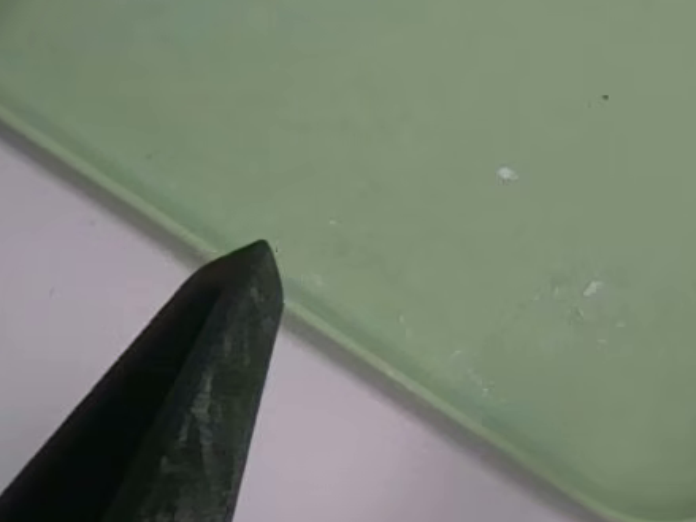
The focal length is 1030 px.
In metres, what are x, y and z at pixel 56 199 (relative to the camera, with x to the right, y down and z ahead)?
(-0.073, -0.015, 0.290)

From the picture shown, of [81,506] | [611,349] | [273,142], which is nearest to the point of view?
[81,506]

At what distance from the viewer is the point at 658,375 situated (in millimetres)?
249

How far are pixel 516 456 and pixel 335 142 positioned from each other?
93mm

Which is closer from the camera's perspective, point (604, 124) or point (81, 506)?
point (81, 506)

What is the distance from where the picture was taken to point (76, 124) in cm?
28.8

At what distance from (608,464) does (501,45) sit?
0.111 metres

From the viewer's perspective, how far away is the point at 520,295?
25.8 cm

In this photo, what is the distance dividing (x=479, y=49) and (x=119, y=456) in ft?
0.638

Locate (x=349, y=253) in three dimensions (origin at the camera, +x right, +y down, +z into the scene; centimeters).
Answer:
(0.2, -0.2, 26.9)

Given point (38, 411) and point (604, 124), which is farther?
point (38, 411)

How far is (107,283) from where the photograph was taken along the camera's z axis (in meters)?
0.285

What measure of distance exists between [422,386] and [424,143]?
6.2 centimetres

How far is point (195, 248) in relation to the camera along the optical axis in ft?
0.900

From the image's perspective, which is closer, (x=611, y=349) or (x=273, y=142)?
(x=611, y=349)

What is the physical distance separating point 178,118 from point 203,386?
188 millimetres

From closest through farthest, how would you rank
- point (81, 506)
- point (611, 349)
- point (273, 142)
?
1. point (81, 506)
2. point (611, 349)
3. point (273, 142)

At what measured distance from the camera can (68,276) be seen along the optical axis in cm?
28.8

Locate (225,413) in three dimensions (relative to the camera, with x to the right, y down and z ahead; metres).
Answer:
(-0.012, 0.016, 0.109)

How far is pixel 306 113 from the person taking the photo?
0.274m

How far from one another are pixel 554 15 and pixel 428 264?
0.235ft

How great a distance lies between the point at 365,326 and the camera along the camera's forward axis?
0.267 meters

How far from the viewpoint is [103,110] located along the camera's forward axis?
0.286m
